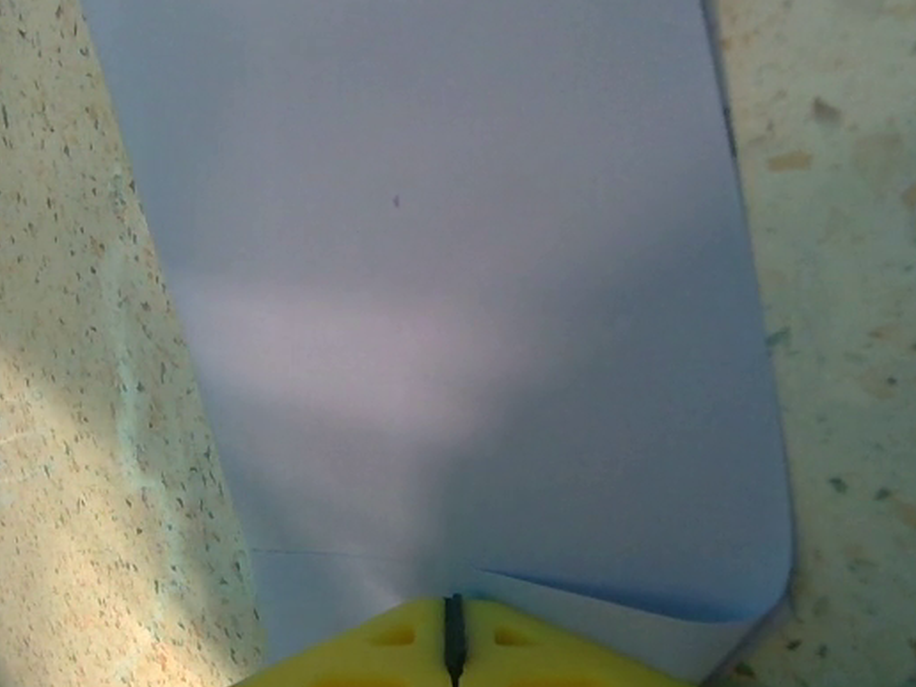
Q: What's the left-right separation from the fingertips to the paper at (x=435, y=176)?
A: 3 mm to the left, approximately.
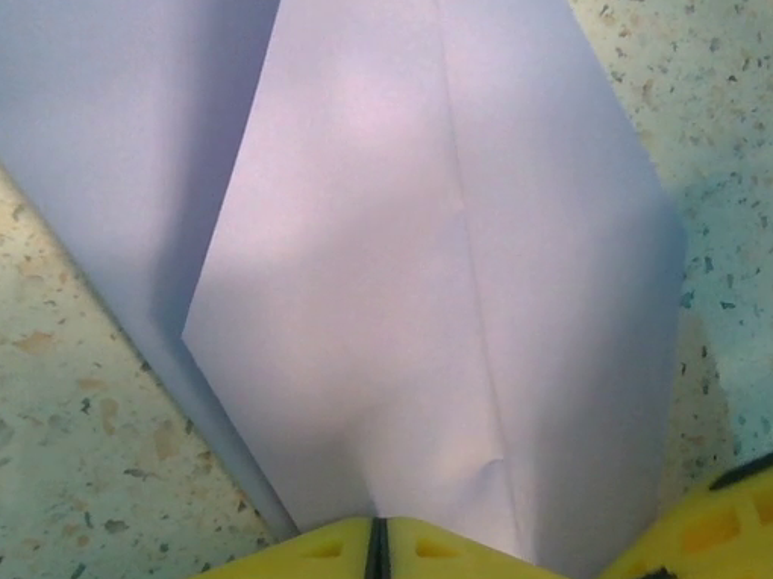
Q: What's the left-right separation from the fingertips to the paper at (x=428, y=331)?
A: 8 mm to the right, approximately.
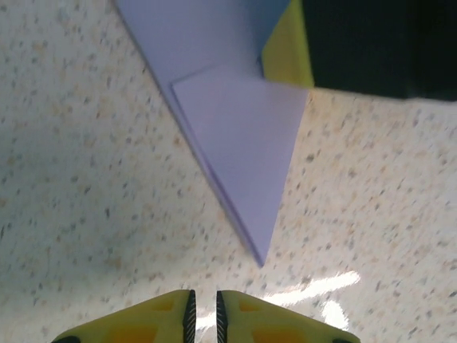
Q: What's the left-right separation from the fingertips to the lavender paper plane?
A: 4 mm to the left, approximately.
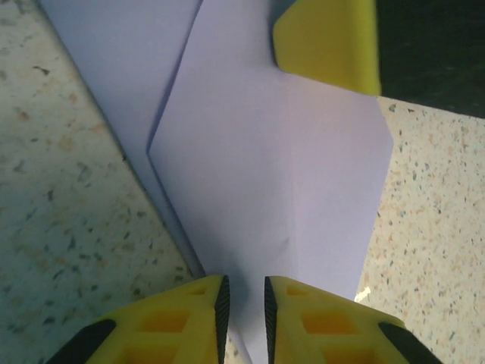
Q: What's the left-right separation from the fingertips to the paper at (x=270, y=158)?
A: 8 mm to the right, approximately.
